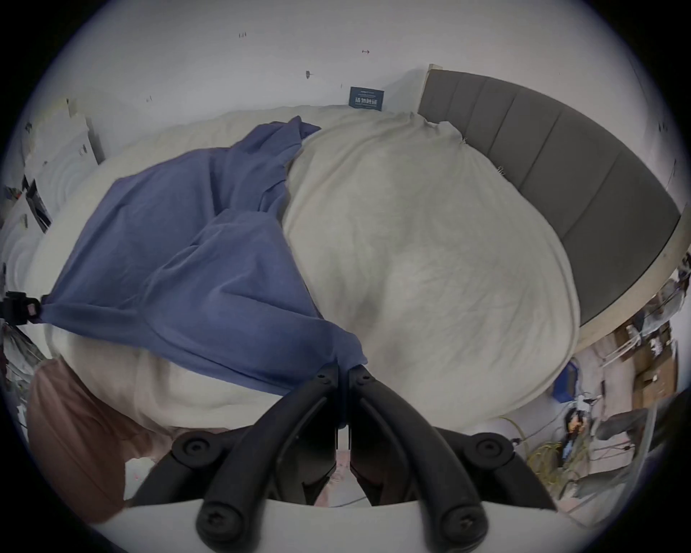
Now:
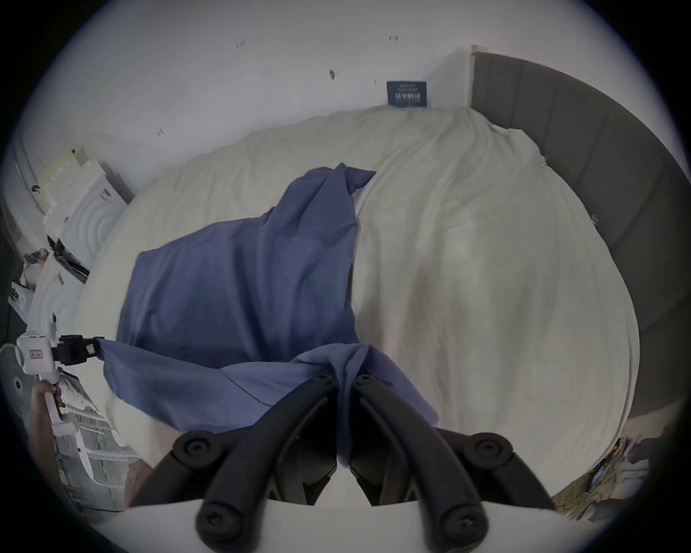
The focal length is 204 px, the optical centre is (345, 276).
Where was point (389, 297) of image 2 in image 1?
[317, 174]
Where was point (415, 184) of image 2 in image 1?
[349, 136]
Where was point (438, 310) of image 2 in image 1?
[351, 183]
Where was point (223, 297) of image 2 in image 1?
[193, 179]
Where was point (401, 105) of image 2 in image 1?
[359, 107]
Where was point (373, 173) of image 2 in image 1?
[319, 128]
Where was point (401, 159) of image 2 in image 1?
[344, 127]
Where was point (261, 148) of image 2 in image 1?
[237, 119]
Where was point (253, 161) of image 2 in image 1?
[229, 125]
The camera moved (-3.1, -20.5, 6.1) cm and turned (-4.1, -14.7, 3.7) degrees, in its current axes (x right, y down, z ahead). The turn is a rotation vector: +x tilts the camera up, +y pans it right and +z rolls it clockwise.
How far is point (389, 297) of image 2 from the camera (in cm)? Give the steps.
Same point in image 1: (317, 174)
Lens distortion: too large to triangulate
Estimated depth ≈ 22.6 cm
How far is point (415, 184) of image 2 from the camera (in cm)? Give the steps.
Same point in image 1: (349, 136)
Lens distortion: too large to triangulate
Estimated depth ≈ 31.1 cm
